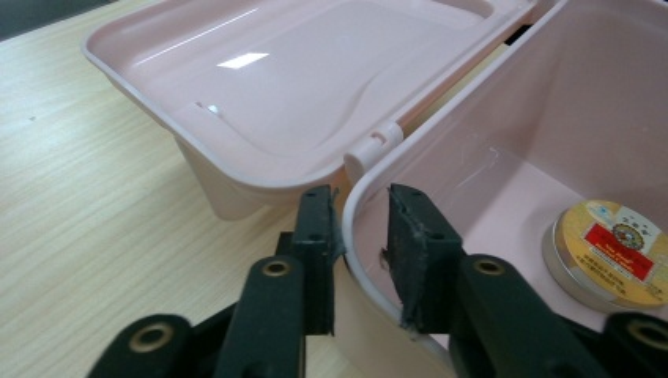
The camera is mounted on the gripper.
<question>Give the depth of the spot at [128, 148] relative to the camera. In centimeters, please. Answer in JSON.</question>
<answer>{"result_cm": 25}</answer>
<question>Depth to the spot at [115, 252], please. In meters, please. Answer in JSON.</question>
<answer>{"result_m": 0.21}</answer>
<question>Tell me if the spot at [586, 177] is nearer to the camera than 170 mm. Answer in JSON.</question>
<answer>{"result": false}</answer>
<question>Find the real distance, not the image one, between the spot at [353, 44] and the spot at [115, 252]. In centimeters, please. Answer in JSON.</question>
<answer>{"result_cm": 19}</answer>
